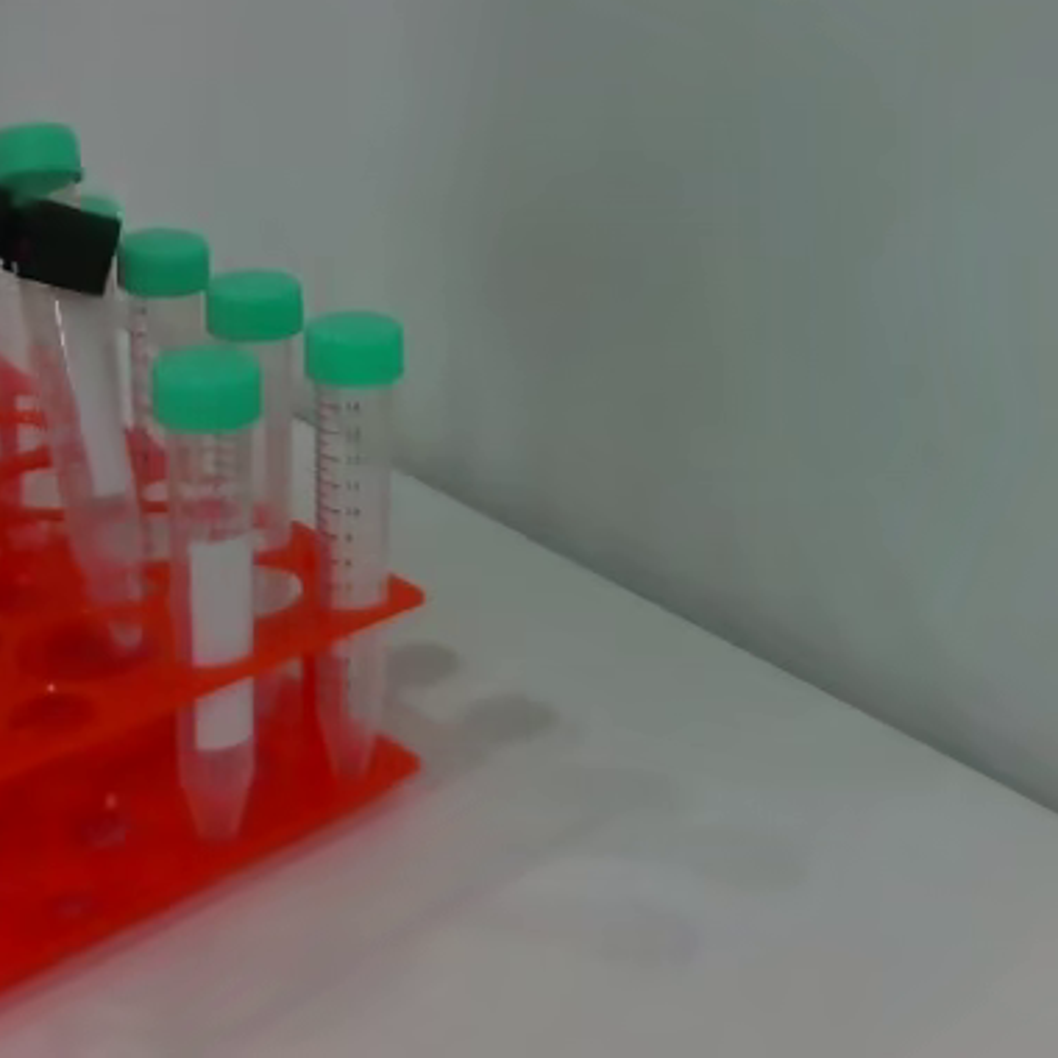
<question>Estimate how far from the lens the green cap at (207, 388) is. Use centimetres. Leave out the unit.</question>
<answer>34</answer>
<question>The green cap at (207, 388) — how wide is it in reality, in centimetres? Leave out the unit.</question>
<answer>2</answer>
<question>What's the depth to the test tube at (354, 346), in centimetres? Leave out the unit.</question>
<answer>36</answer>
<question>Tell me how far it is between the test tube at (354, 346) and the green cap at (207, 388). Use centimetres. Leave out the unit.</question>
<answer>4</answer>
